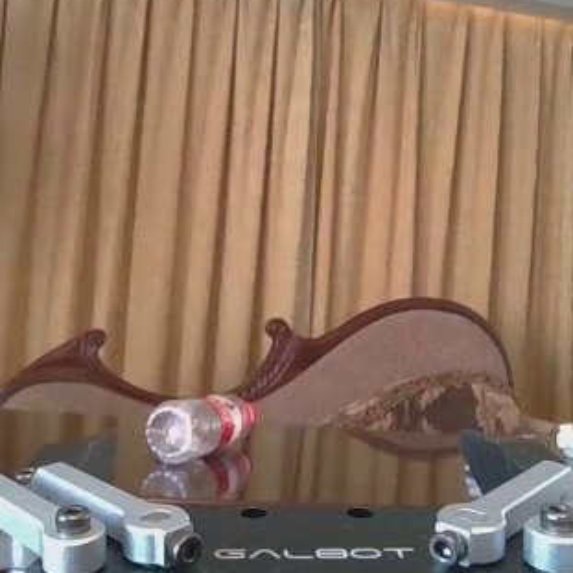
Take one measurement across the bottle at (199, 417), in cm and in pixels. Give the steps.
True size ≈ 5.6 cm
Edge pixels: (197, 398), (204, 453)
Apparent size = sqrt((204 - 197)^2 + (453 - 398)^2) = 55 px
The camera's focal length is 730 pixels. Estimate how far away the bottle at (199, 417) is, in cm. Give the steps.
Depth = focal length * true size / apparent size = 730 * 5.6 / 55 = 74.3 cm
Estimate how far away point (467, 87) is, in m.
3.065
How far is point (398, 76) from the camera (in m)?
3.008
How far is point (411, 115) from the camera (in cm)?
298.0
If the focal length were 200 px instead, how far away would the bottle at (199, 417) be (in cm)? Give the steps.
Depth = focal length * true size / apparent size = 200 * 5.6 / 55 = 20.4 cm
